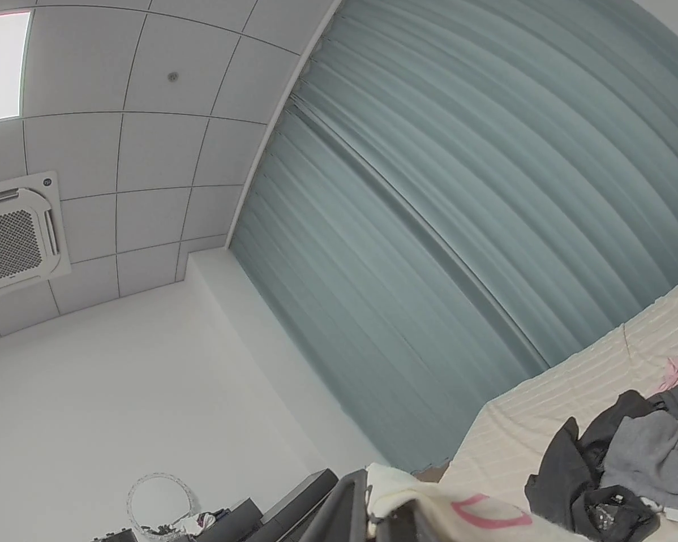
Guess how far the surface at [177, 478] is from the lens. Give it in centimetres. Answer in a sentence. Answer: From the viewpoint of this photo, the surface at [177, 478] is 171.7 cm away.
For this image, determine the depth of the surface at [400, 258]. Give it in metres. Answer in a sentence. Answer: In camera coordinates, the surface at [400, 258] has a depth of 1.815 m.
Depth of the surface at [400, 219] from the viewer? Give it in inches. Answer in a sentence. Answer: In camera coordinates, the surface at [400, 219] has a depth of 69.7 in.
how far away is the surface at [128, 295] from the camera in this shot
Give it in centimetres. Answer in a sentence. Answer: The z-distance from the camera to the surface at [128, 295] is 259.3 cm.
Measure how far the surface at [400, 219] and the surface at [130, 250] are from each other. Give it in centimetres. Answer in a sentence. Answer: The real-world distance between the surface at [400, 219] and the surface at [130, 250] is approximately 223.8 cm.
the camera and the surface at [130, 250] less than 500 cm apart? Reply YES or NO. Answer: YES.
